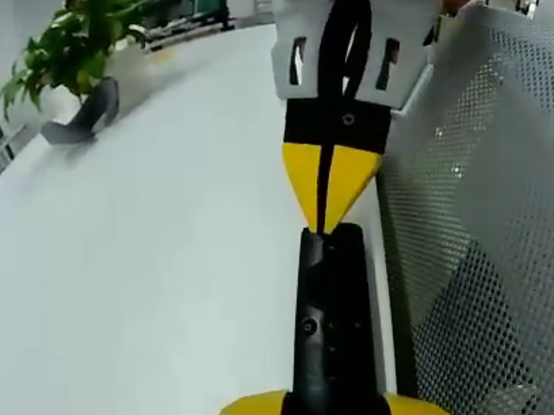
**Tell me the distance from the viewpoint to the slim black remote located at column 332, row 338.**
About 11.1 centimeters.

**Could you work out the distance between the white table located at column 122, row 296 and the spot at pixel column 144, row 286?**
About 2.0 centimeters.

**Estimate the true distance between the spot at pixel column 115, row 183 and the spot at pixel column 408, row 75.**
About 30.5 centimeters.

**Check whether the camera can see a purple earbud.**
No.

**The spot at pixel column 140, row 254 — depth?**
About 20.3 centimeters.

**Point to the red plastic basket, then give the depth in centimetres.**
No red plastic basket in view.

